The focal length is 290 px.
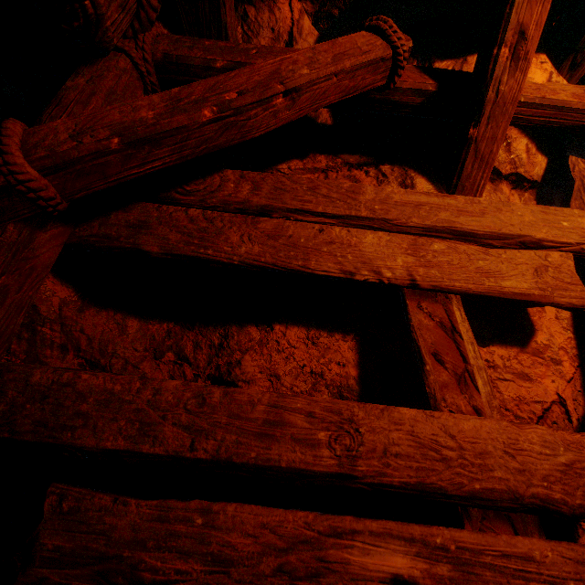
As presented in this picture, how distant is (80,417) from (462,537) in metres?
1.15

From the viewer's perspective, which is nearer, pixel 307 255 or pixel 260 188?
pixel 307 255

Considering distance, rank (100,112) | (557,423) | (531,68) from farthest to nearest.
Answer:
(531,68)
(557,423)
(100,112)

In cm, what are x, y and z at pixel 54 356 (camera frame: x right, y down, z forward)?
(-102, 27, 125)

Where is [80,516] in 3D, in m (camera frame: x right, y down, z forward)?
(-0.57, 0.60, 0.78)

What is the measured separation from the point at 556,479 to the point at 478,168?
1.31 m

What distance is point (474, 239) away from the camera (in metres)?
1.30

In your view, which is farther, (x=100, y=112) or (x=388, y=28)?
(x=388, y=28)

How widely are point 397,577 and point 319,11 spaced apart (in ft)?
8.58

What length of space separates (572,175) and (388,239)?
178 cm

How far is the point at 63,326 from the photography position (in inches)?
50.3

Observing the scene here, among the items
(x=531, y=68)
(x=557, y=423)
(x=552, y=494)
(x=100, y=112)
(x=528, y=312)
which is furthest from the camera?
(x=531, y=68)

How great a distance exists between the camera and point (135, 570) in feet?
2.43

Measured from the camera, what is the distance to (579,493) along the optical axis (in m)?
0.86

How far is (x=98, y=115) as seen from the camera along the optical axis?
3.16 ft

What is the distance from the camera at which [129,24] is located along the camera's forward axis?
1346mm

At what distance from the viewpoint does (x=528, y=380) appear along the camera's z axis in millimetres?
1299

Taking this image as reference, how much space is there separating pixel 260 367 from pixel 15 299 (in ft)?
2.94

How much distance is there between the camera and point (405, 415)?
931 millimetres

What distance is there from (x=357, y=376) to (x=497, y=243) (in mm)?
859

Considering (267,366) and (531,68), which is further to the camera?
(531,68)

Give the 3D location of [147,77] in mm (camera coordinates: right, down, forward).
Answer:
(-731, -1086, 1476)

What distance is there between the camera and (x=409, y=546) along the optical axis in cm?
80
